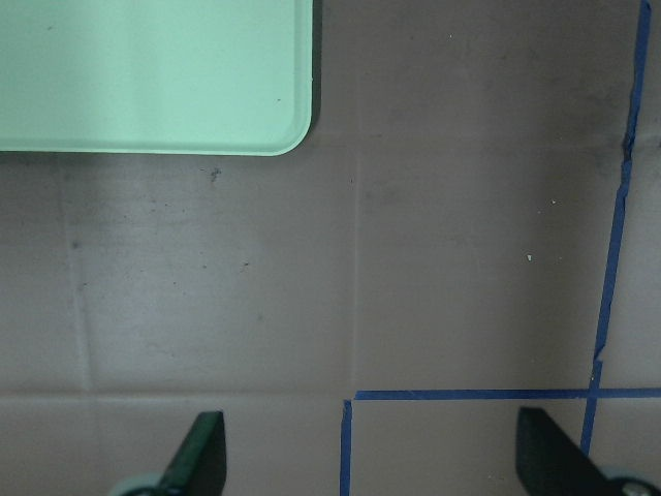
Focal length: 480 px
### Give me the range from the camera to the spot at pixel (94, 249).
422 millimetres

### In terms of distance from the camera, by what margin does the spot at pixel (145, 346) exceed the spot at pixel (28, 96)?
58 millimetres

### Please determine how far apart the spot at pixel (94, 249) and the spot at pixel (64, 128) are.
104 millimetres

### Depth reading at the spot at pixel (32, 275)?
426 millimetres

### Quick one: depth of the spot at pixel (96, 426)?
464 millimetres

